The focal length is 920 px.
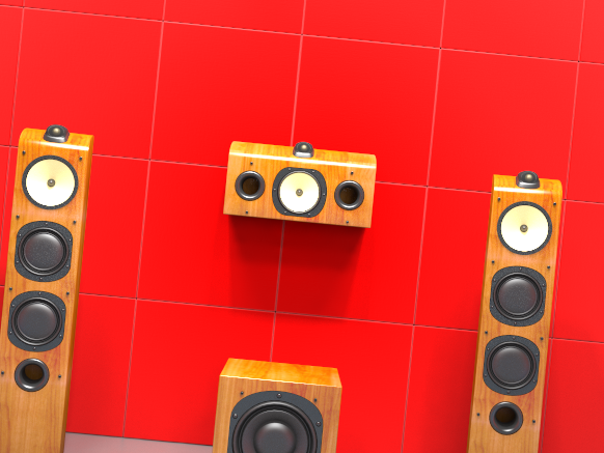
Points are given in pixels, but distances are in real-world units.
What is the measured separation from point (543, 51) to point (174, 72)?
132cm

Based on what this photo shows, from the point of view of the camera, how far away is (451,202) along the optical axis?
3.30m

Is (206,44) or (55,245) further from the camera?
(206,44)

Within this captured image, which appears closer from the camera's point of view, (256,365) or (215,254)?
(256,365)

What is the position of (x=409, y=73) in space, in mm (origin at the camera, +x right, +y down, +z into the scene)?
(385, -551, 3297)

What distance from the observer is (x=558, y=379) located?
3.30 meters

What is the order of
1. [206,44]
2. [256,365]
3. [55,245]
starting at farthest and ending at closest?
1. [206,44]
2. [256,365]
3. [55,245]

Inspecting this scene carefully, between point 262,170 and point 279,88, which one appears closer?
point 262,170

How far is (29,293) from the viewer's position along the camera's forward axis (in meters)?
2.74

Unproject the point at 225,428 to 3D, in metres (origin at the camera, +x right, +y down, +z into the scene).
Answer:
(-0.22, 0.59, 2.68)

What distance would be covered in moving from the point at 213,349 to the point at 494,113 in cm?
132

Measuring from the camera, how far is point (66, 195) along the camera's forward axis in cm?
276

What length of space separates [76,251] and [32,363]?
36cm

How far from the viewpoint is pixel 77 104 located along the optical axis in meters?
3.29

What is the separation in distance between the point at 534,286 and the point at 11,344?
157 cm

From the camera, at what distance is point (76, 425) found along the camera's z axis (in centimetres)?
330

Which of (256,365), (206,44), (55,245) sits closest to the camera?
(55,245)

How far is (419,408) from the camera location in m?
3.30

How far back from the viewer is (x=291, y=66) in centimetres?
330

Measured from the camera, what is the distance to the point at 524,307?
2762 mm

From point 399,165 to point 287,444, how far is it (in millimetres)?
1122

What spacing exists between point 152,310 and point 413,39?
1349 millimetres

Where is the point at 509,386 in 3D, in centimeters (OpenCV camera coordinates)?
(63, 48, 278)
